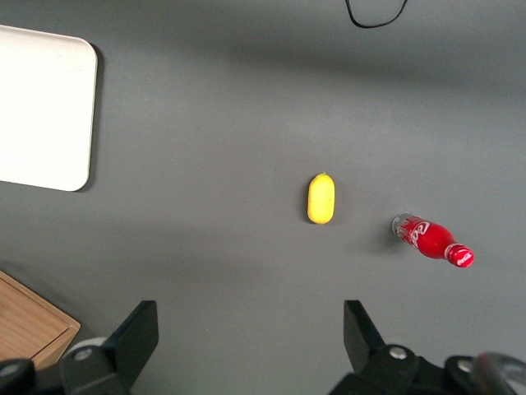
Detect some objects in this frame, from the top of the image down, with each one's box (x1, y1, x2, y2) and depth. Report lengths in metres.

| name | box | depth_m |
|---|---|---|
| white tray | [0, 26, 97, 191] | 0.551 |
| yellow toy fruit | [307, 173, 335, 224] | 0.525 |
| red soda bottle | [392, 212, 474, 268] | 0.453 |
| wooden box | [0, 271, 81, 369] | 0.555 |

